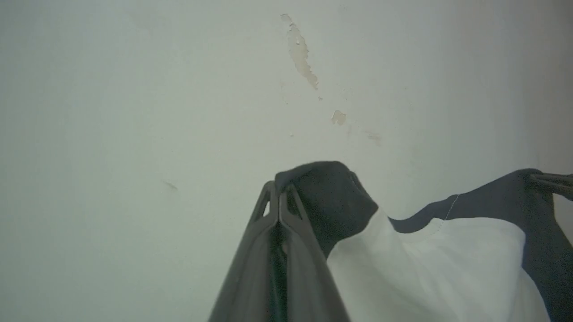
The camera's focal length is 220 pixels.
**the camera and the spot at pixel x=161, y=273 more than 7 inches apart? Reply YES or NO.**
YES

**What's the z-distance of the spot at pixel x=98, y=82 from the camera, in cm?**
approx. 26.5 centimetres

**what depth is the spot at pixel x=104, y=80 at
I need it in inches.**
approx. 10.6 inches

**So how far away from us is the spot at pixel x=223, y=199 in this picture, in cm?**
approx. 30.3 centimetres

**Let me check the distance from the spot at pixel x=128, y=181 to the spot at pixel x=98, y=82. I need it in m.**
approx. 0.129 metres

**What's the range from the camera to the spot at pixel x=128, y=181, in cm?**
approx. 27.0 centimetres

